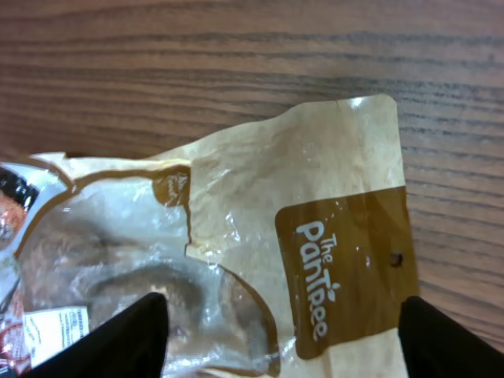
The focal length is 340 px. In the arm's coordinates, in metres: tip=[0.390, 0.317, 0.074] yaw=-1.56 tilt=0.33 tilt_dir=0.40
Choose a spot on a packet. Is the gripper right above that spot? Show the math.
Packet: pixel (249, 224)
Spot straight below the gripper: (307, 237)
Offset right in the image ≈ -0.026 m
Offset up in the image ≈ 0.009 m
Image right, in the arm's axes = (cos(yaw), sin(yaw)) = (cos(-1.56), sin(-1.56)) = (0.011, -1.000)
Image up, in the arm's axes = (-sin(yaw), cos(yaw)) = (1.000, 0.011)
Move = offset right · image right + offset up · image up = -0.026 · (0.011, -1.000) + 0.009 · (1.000, 0.011) = (0.009, 0.026) m
Target = tip + move = (0.390, 0.317) + (0.009, 0.026) = (0.399, 0.343) m
Length of the move = √(0.009² + 0.026²) = 0.028 m
Lined up (within 0.02 m)? 0.028 ≥ 0.02, so no
